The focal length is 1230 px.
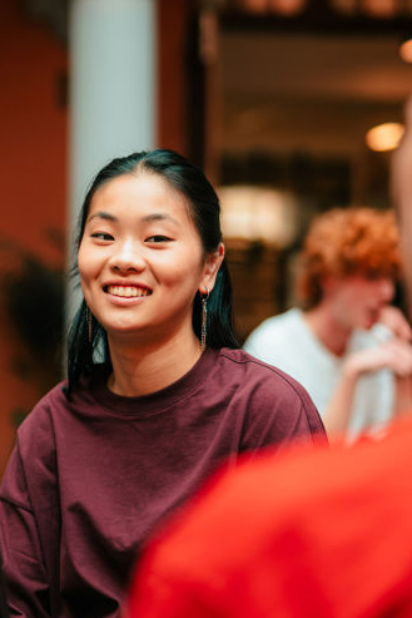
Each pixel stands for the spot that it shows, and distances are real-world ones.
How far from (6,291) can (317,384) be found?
3892 mm

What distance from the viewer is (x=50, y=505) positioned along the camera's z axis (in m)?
1.98

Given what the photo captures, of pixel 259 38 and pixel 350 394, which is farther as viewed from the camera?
pixel 259 38

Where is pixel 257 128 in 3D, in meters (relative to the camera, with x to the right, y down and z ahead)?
(0.48, -1.70, 11.56)

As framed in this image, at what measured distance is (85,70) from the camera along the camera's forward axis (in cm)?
601

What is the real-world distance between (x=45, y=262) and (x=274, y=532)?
687cm

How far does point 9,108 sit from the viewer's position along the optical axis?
7609 millimetres

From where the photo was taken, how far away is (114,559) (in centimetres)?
187

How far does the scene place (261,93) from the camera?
35.3 ft

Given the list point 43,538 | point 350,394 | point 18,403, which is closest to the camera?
point 43,538

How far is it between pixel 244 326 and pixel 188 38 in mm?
1943

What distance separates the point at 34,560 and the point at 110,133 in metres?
4.21

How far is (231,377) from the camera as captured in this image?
206 centimetres

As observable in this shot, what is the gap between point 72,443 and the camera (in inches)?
78.4

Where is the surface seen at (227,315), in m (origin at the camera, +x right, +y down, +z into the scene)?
(0.04, 0.01, 2.21)

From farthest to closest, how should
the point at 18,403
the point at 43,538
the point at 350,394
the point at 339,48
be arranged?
1. the point at 339,48
2. the point at 18,403
3. the point at 350,394
4. the point at 43,538

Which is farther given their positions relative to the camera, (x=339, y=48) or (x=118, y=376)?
(x=339, y=48)

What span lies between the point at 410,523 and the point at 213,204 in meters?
1.56

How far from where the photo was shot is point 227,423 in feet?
6.46

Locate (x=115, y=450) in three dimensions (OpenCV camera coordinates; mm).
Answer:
(-144, 225, 1958)

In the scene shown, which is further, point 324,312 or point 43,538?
point 324,312

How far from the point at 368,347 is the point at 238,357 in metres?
1.84

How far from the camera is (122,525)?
188cm
